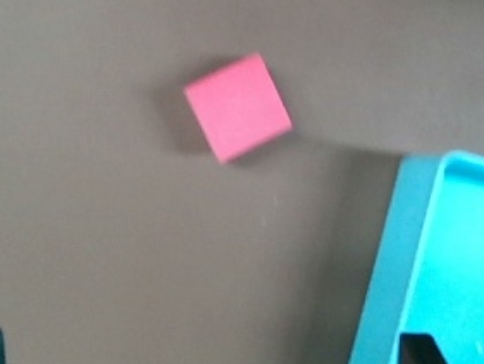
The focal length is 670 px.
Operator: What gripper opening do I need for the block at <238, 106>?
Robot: 62 mm
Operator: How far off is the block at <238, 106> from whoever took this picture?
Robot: 490 mm
